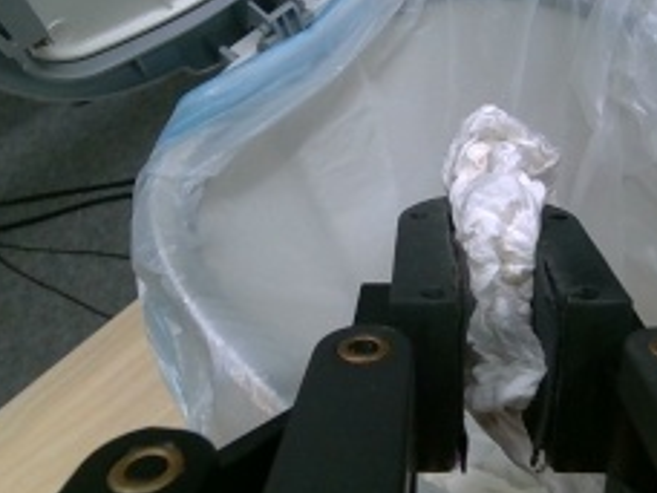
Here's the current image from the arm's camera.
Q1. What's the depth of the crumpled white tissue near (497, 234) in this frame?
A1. Around 9.6 centimeters.

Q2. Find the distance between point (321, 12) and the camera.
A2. Around 23.1 centimeters.

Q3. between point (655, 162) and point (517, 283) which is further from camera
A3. Point (655, 162).

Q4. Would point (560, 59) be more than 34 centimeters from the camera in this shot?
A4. No.

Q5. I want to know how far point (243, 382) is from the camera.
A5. Around 16.4 centimeters.

